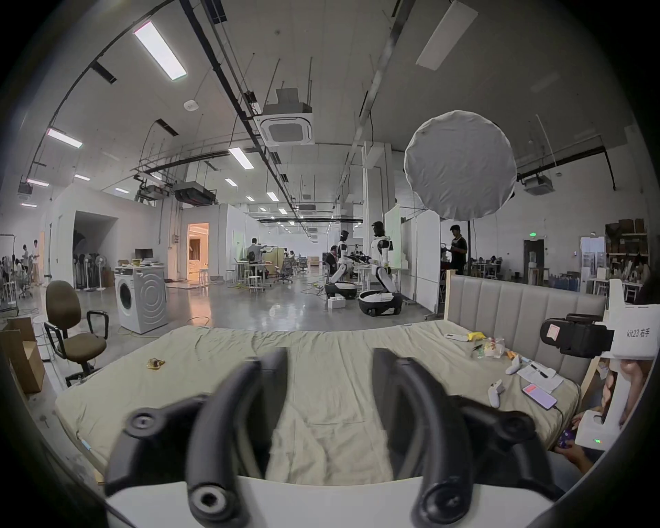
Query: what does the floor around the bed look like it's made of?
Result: it looks like smooth, polished concrete or a similar shiny coating.
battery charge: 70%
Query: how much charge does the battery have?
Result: the battery is at 70%.
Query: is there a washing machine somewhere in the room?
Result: yes, there's a white front-loading one off to the left.
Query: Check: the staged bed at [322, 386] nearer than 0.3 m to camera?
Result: Nope
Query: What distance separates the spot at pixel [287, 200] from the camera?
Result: 7.73 m
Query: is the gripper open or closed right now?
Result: it's open
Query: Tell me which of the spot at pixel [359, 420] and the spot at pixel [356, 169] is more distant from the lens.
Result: The spot at pixel [356, 169]
